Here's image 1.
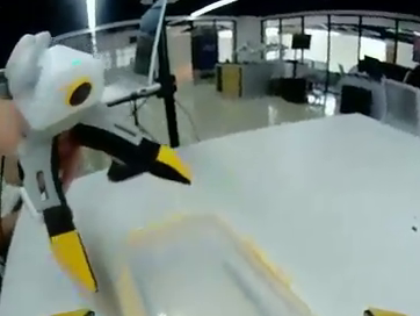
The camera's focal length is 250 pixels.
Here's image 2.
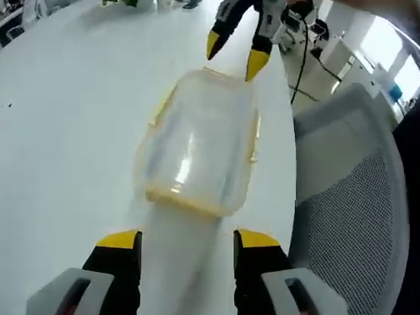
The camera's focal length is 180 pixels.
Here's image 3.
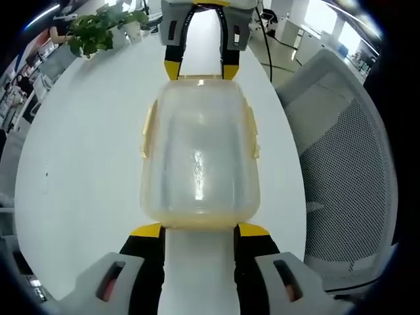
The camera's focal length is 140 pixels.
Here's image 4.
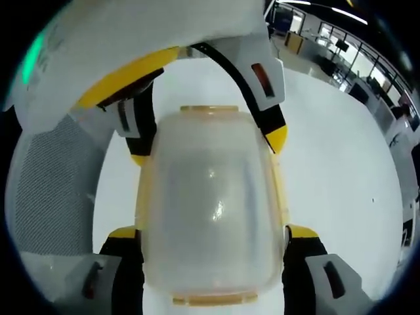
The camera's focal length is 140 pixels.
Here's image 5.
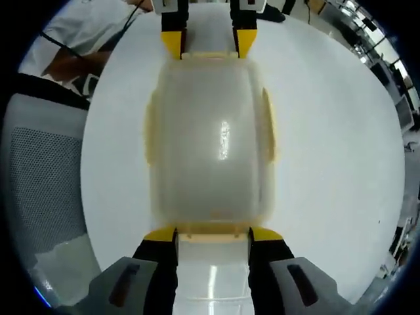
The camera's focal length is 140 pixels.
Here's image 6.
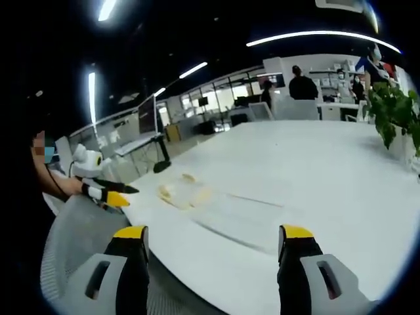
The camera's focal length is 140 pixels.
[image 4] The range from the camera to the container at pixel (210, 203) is 14.0 centimeters.
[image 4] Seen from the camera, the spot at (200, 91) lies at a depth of 26.5 centimeters.
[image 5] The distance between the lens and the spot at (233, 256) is 11.8 centimeters.
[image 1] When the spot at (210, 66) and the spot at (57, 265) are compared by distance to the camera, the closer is the spot at (57, 265).
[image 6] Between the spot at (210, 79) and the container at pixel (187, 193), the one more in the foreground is the container at pixel (187, 193).
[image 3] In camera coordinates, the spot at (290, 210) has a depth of 17.2 centimeters.
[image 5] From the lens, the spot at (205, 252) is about 11.8 centimeters away.
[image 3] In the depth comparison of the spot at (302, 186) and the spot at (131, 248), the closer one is the spot at (131, 248).
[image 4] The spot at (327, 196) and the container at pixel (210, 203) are 19.6 centimeters apart.
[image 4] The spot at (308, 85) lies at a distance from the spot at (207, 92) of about 35.9 centimeters.
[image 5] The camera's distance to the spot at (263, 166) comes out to 12.3 centimeters.
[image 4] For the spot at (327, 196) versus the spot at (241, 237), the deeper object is the spot at (327, 196).
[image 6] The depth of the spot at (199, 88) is 490.4 centimeters.
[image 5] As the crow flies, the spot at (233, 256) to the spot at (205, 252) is 3.0 centimeters.
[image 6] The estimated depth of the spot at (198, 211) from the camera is 30.6 centimeters.
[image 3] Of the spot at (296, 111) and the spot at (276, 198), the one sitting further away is the spot at (296, 111).
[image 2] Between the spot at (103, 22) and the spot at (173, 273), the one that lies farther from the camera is the spot at (103, 22).
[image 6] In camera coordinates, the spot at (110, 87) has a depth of 287.7 centimeters.
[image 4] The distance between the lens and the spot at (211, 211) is 13.7 centimeters.
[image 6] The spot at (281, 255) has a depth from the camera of 7.0 centimeters.
